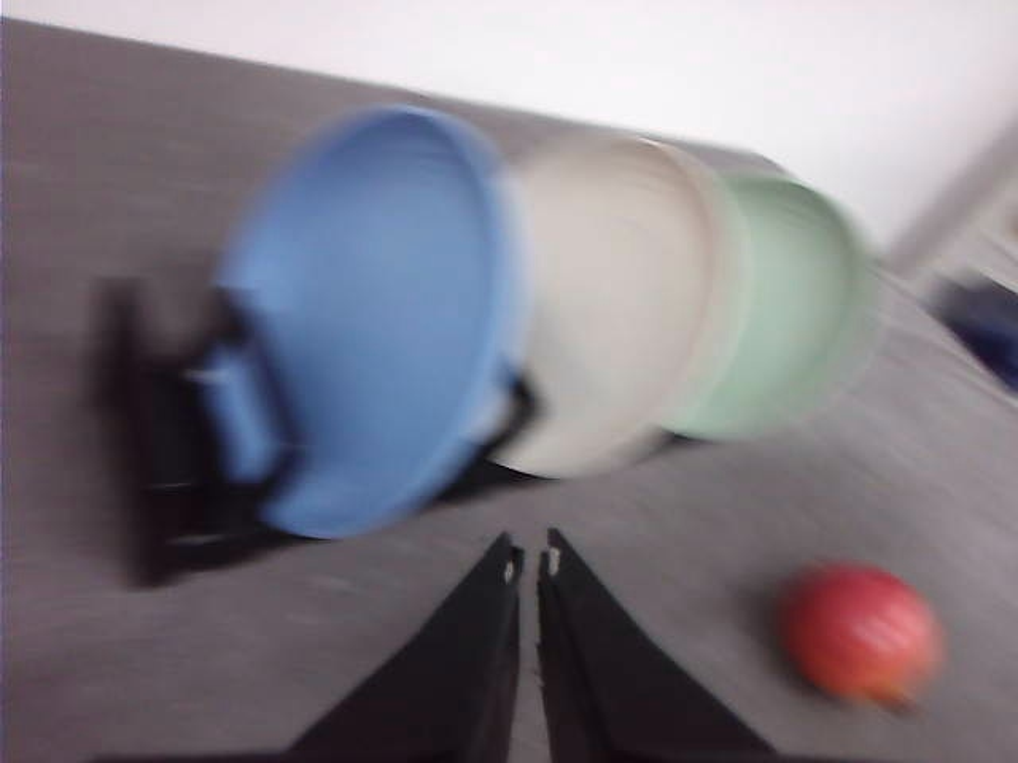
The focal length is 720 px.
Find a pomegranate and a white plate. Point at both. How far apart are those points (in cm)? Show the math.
Pomegranate: pixel (859, 631), depth: about 40.5 cm
White plate: pixel (613, 304), depth: about 43.5 cm
Offset across the image: about 22.9 cm
Depth offset = 43.5 - 40.5 = 3.0 cm
Distance = sqrt(offset across the image^2 + depth offset^2) = sqrt(22.9^2 + 3.0^2) = 23.1 cm
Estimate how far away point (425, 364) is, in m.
0.32
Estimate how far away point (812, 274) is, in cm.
51.5
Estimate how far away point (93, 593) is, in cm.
30.7
